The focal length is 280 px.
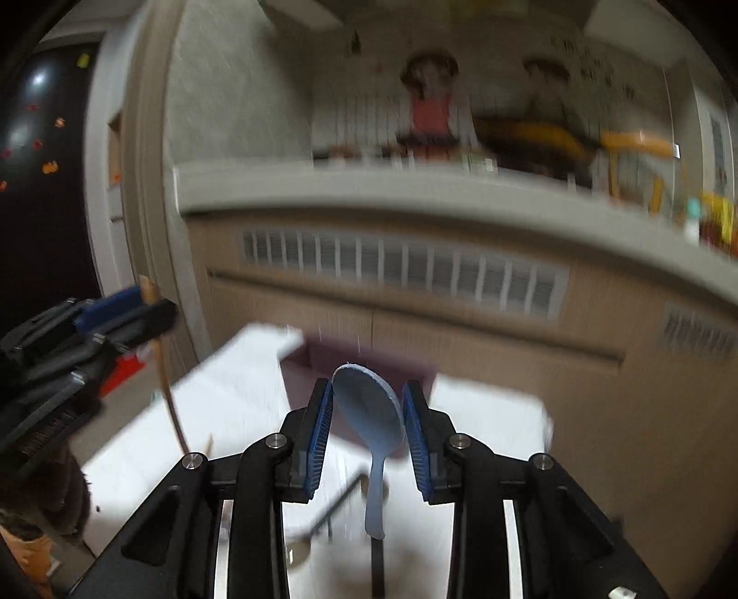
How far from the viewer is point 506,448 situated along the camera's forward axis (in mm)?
326

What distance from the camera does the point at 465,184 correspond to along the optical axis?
312 mm

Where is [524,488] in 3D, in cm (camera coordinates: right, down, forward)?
(4.6, 5.1, 6.1)

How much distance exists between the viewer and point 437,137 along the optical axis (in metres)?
0.781

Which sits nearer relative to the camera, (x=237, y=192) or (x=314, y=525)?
(x=314, y=525)

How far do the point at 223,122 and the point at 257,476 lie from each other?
842mm

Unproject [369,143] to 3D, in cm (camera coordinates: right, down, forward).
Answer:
(0.5, -59.7, 87.4)

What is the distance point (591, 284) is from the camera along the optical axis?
12.12 inches

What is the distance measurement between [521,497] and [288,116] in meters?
1.088

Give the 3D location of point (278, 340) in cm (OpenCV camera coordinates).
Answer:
(-18.0, 5.7, 55.0)

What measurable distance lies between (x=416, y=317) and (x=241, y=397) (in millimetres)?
313

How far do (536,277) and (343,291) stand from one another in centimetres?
30.7

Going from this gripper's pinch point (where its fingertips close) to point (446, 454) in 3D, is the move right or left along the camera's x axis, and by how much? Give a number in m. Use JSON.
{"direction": "right", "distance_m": 0.022}

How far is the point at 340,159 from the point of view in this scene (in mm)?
941

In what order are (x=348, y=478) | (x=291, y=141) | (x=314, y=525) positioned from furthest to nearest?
(x=291, y=141) > (x=348, y=478) > (x=314, y=525)

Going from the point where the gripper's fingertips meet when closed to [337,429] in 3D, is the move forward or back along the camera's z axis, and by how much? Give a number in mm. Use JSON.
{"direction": "forward", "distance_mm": 211}

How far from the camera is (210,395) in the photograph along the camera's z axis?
0.405 m

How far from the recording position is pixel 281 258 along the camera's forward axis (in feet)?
1.657

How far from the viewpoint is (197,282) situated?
25.76 inches

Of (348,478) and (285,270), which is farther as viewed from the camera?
(285,270)

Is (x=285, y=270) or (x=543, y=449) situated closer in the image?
(x=543, y=449)

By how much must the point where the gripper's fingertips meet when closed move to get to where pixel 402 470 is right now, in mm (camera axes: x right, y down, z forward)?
(42, 159, 182)

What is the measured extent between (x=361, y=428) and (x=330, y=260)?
363 millimetres

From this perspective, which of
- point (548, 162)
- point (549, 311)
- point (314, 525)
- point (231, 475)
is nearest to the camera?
point (231, 475)

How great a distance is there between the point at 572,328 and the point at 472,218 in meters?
0.223

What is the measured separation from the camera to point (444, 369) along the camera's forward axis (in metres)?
0.462

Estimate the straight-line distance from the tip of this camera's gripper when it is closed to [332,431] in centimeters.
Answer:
25.5
